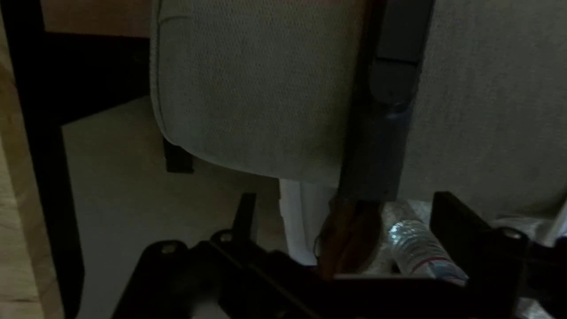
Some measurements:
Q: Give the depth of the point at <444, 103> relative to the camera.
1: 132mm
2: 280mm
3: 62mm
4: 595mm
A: 2
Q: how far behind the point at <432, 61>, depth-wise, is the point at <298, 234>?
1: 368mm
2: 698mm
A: 2
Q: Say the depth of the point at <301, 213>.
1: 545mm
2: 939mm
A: 2
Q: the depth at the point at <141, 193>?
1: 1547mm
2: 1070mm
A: 2
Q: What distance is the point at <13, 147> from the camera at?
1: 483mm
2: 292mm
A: 2
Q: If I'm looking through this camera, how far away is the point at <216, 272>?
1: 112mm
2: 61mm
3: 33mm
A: 1
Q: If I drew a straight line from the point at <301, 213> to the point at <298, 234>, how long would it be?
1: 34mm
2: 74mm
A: 2
